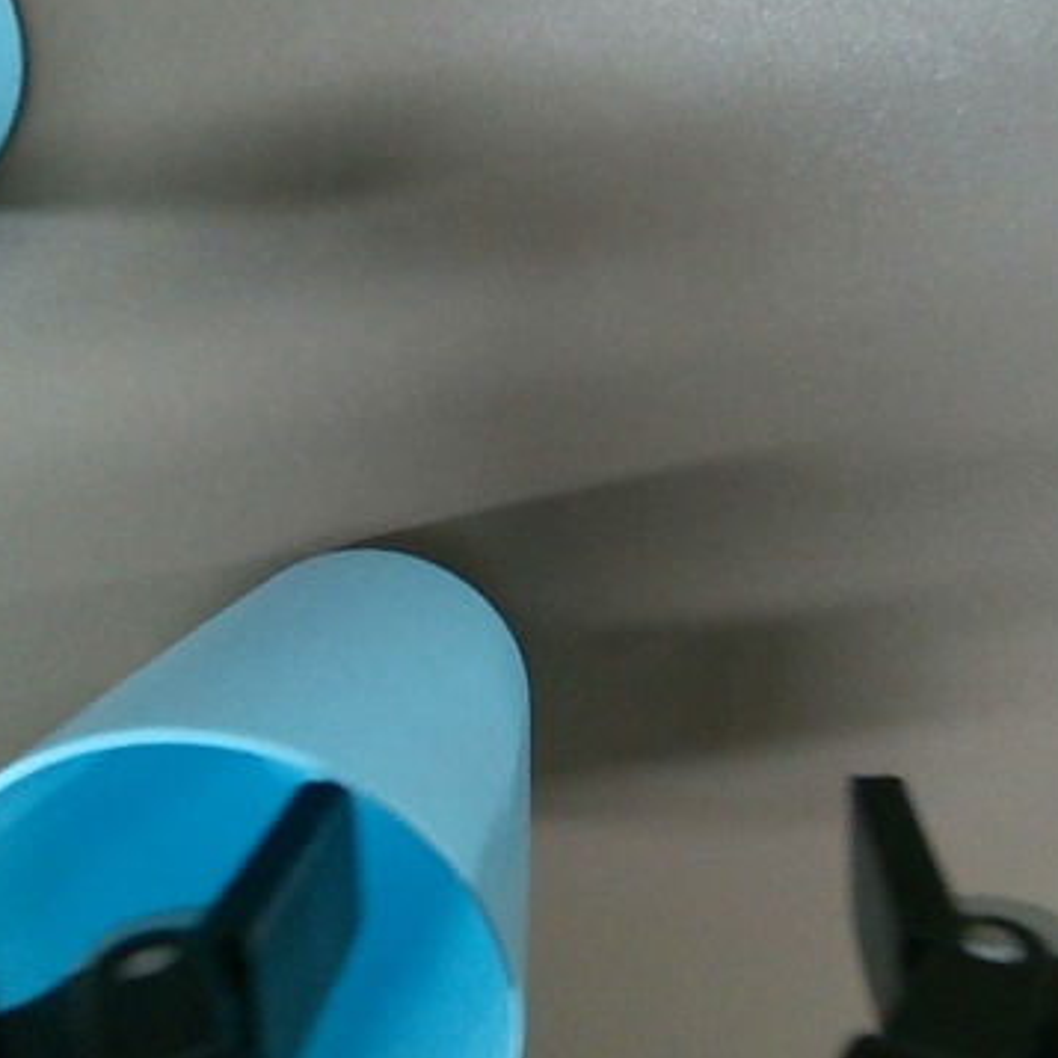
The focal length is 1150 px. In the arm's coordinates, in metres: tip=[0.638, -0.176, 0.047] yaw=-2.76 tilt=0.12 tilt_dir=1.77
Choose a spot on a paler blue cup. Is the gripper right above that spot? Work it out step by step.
Paler blue cup: at (366, 674)
Where the gripper would land: (627, 640)
Offset right in the picture: about -0.032 m
Offset up in the picture: about 0.022 m, ignoring height (the point only appears below the landing spot because of the viewpoint)
Picture right, in the arm's axes = (cos(yaw), sin(yaw)) = (cos(-2.76), sin(-2.76)) = (-0.928, -0.372)
Picture up, in the arm's axes = (-sin(yaw), cos(yaw)) = (0.372, -0.928)
Move = offset right * picture right + offset up * picture up = -0.032 * (-0.928, -0.372) + 0.022 * (0.372, -0.928) = (0.038, -0.009) m
Goal = tip + move = (0.638, -0.176) + (0.038, -0.009) = (0.676, -0.185) m
Distance to move = sqrt(0.038^2 + (-0.009)^2) = 0.039 m
Lined up (within 0.02 m)? 0.039 >= 0.02, so no
